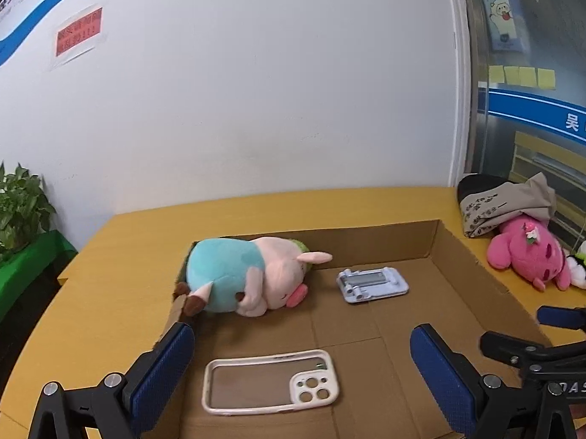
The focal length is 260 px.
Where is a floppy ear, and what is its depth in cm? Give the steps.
Position in the image: (314, 257)
Endpoints: (296, 258), (332, 258)
Size in the image = 332 - 296 = 36 px
True size ≈ 4.9 cm
Distance from the camera = focal length * true size / size in the image = 260 * 4.9 / 36 = 35.4 cm
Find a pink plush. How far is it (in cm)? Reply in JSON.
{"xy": [523, 246], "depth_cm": 38.4}
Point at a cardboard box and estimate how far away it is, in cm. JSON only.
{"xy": [385, 422], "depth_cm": 22.2}
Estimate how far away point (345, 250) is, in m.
0.447
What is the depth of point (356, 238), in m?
0.437
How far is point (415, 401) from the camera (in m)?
0.238
